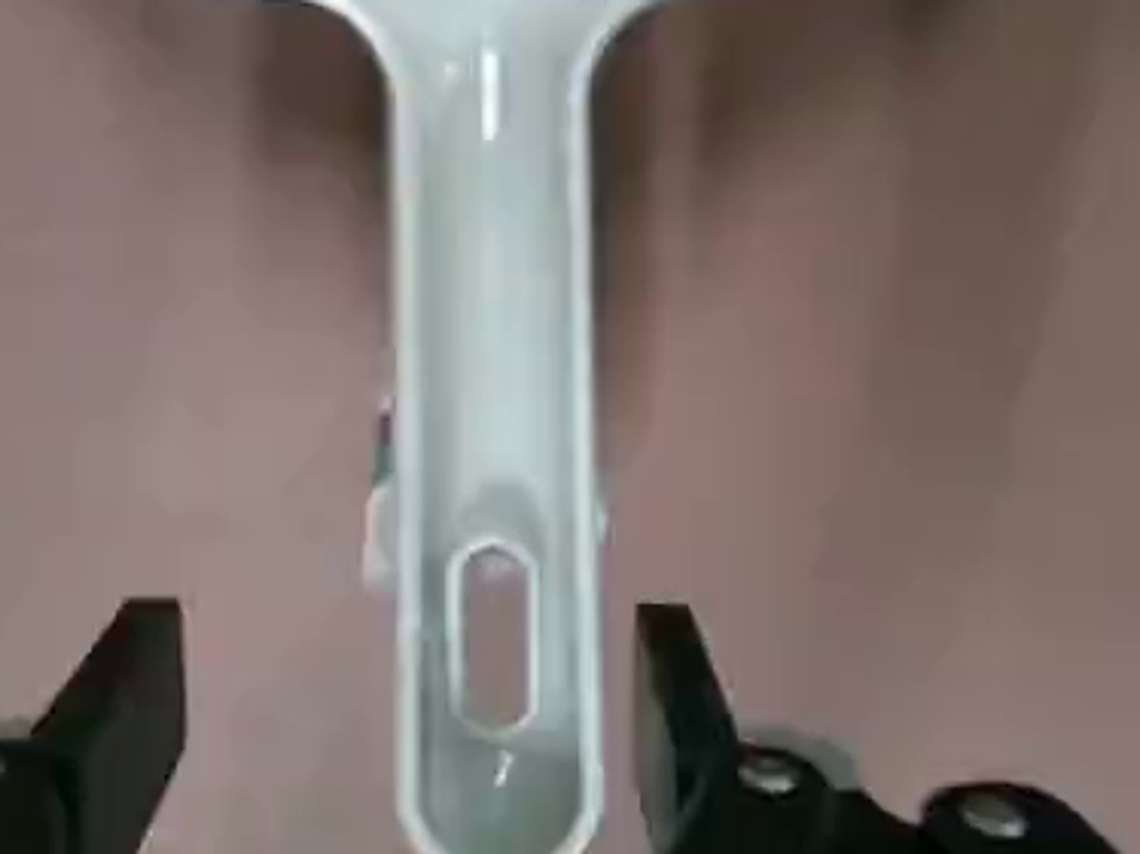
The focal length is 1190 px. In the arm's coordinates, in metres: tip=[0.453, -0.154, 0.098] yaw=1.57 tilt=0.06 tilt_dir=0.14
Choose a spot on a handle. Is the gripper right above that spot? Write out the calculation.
Handle: at (492, 434)
Spot straight below the gripper: (413, 637)
Gap right in the image ~ 0.011 m
Gap up in the image ~ 0.025 m
Image right, in the arm's axes = (cos(yaw), sin(yaw)) = (cos(1.57), sin(1.57)) = (0.001, 1.000)
Image up, in the arm's axes = (-sin(yaw), cos(yaw)) = (-1.000, 0.001)
Move = gap right * image right + gap up * image up = 0.011 * (0.001, 1.000) + 0.025 * (-1.000, 0.001) = (-0.025, 0.011) m
Goal = tip + move = (0.453, -0.154) + (-0.025, 0.011) = (0.428, -0.143) m
Length of the move = sqrt((-0.025)**2 + 0.011**2) = 0.027 m
Lined up (within 0.02 m)? 0.027 >= 0.02, so no
